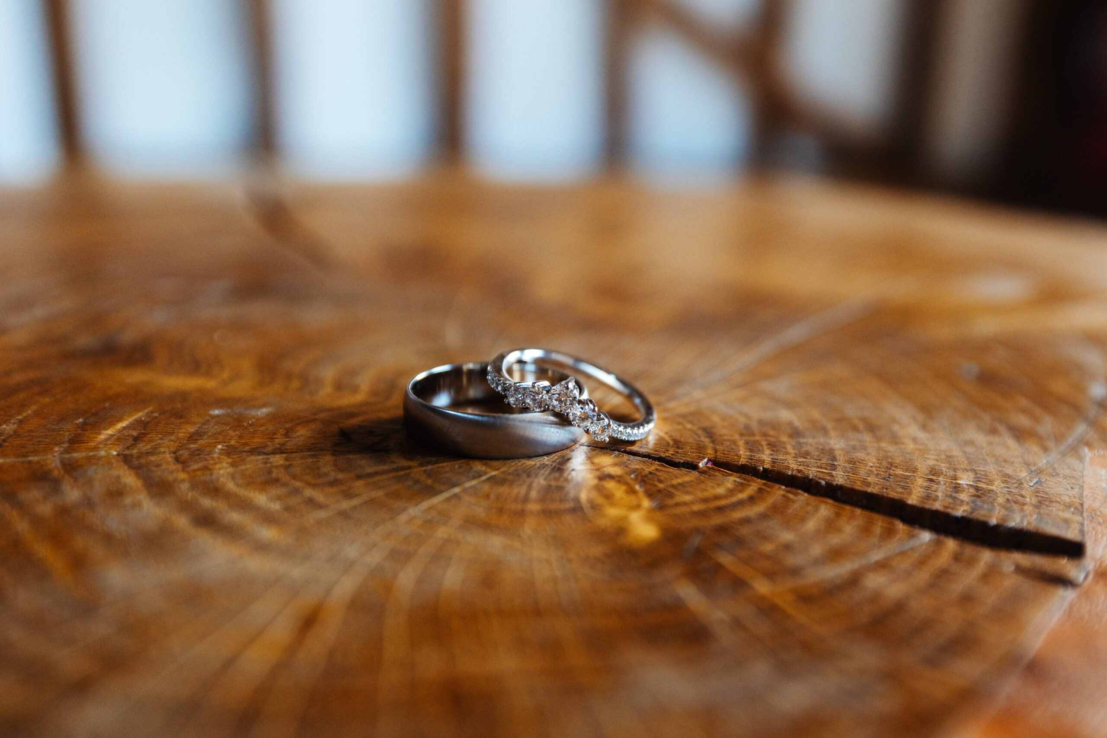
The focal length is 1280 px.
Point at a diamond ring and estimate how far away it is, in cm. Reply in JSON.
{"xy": [570, 393], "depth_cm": 15.1}
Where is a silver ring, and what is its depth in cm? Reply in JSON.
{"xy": [477, 417], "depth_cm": 14.5}
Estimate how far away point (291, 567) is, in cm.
12.5
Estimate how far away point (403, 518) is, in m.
0.133
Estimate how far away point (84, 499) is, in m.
0.136
